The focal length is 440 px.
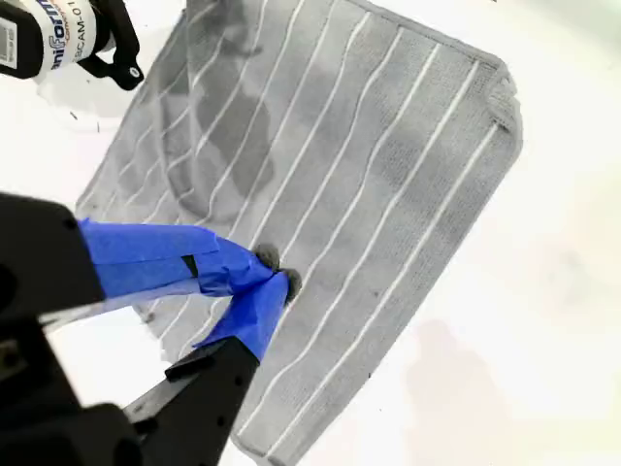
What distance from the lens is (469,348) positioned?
9.03 inches

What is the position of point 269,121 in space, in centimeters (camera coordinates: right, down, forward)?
(-2.6, -6.5, 25.7)

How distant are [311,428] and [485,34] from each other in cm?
24.0

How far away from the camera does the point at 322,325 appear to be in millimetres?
262

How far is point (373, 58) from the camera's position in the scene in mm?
222

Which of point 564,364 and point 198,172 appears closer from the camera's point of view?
point 564,364

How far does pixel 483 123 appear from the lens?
0.682 ft

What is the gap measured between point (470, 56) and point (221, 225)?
169 mm

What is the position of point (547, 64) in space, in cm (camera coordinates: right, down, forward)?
(10.7, -7.7, 20.1)

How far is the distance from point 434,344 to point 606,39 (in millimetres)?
165

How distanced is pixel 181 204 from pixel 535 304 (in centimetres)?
21.8

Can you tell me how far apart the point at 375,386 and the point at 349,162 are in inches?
5.13

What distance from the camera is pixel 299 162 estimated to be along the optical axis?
0.25m

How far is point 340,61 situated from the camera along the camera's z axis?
0.753 feet

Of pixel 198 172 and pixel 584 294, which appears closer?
pixel 584 294

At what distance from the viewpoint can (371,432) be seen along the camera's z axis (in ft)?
0.84

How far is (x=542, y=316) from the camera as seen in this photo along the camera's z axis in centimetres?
21.0

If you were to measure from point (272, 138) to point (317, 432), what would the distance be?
0.18 meters

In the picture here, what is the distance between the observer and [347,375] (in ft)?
0.85

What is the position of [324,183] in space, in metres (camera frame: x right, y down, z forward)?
(0.006, -0.028, 0.250)
